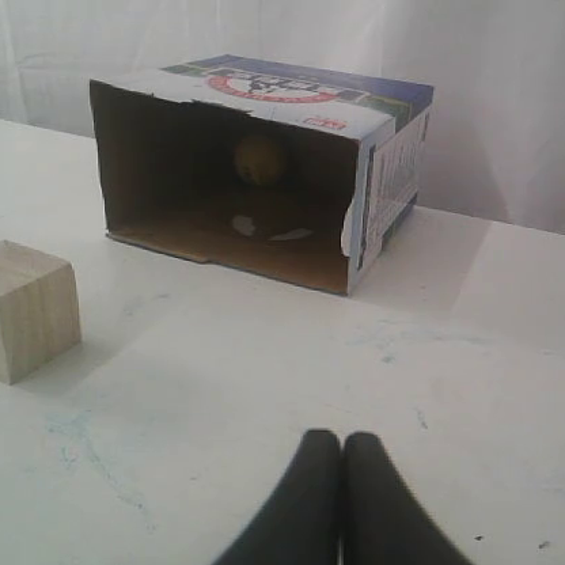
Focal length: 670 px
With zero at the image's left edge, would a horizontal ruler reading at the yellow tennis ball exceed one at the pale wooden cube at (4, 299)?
yes
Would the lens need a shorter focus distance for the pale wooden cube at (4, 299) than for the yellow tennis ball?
yes
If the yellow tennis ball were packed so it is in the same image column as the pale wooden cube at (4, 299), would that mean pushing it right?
no
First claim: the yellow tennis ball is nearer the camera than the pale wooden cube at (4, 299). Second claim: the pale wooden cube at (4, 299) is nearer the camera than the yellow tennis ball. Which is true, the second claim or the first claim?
the second claim
